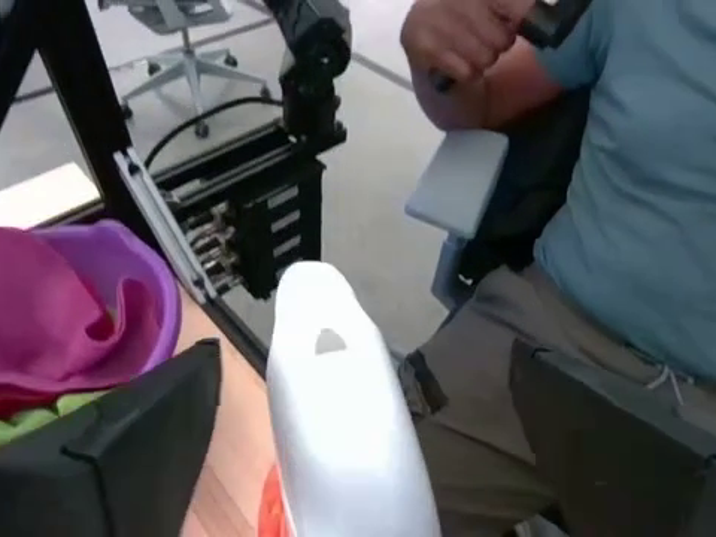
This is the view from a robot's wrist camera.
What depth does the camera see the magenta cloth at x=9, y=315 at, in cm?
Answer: 27.2 centimeters
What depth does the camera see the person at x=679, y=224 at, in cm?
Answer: 54.5 centimeters
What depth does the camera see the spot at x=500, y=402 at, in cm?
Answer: 58.3 centimeters
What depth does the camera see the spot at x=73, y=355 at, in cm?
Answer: 26.9 centimeters
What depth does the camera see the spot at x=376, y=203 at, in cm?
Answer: 177.2 centimeters
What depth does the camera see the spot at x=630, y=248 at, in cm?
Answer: 58.2 centimeters
